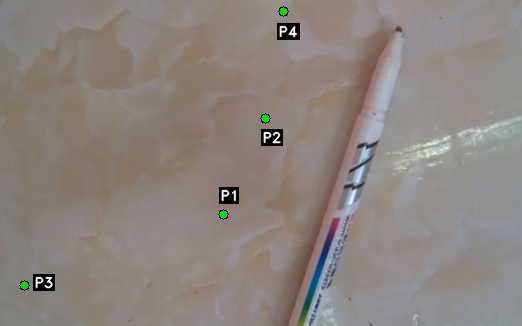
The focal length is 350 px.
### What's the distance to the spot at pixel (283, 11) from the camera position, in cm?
13.4 centimetres

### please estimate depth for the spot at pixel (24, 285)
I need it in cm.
17.6 centimetres

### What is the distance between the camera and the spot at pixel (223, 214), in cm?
14.9 centimetres

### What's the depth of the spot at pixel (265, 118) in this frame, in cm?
14.0 centimetres

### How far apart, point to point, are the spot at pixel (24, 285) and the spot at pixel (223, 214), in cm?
11.1 centimetres

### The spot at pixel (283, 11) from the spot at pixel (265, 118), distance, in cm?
4.0 centimetres

